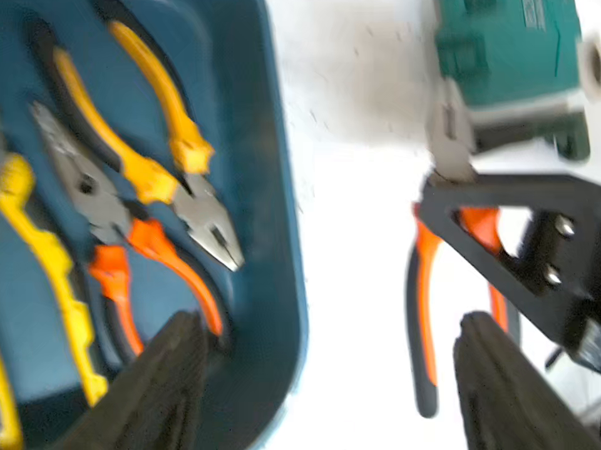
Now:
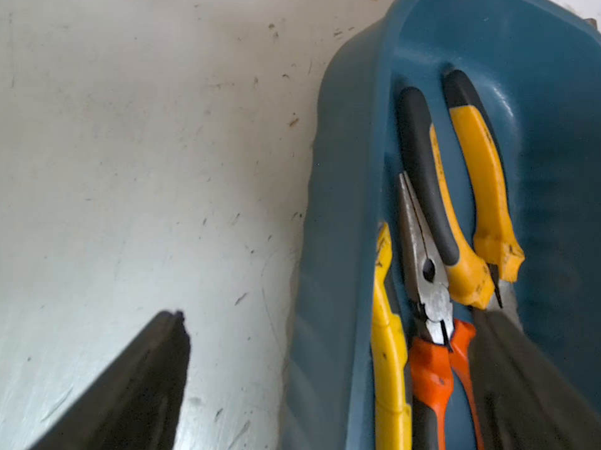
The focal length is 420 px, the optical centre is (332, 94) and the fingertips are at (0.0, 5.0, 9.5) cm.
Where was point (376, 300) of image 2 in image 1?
[15, 223]
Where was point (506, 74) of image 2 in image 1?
out of view
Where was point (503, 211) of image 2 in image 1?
[177, 113]
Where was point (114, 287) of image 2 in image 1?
out of view
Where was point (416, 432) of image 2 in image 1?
[100, 321]
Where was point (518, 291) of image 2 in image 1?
[217, 178]
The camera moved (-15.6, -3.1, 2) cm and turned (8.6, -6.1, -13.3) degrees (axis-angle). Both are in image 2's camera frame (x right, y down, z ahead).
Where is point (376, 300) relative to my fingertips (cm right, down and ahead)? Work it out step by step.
Same point in image 1: (15, 223)
Lens distortion: small
With the camera's turn undone = (15, 223) rotated by (-8.6, 6.1, 13.3) degrees = (41, 211)
Disparity in x = 41 - 376 = -335 px
Pixels from centre = 41 - 332 = -291 px
Depth = (focal length · move right - pixels from centre · move ahead) / disparity = (420 · (-15.6) - (-291) · 2) / (-335) = (-6552 - (-582)) / (-335) = -5970 / (-335) = 17.8 cm
Right of the camera ≈ 1.9 cm
Down from the camera ≈ 8.2 cm
Offset = (right, down, depth) - fingertips = (1.9, 8.2, 17.8) - (0.0, 5.0, 9.5) = (1.9, 3.2, 8.3) cm
Between the fingers? no
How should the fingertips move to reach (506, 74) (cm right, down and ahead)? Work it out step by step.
Same point in image 1: out of view, so can't triangulate
Depth ≈ 23.9 cm
Right of the camera = (x - centre x) · depth / focal length = (506 - 332) · 23.9 / 420 = 9.9 cm
Down from the camera = (y - centre y) · depth / focal length = (74 - 94) · 23.9 / 420 = -1.1 cm
Offset = (right, down, depth) - fingertips = (9.9, -1.1, 23.9) - (0.0, 5.0, 9.5) = (9.9, -6.1, 14.4) cm
Between the fingers? no
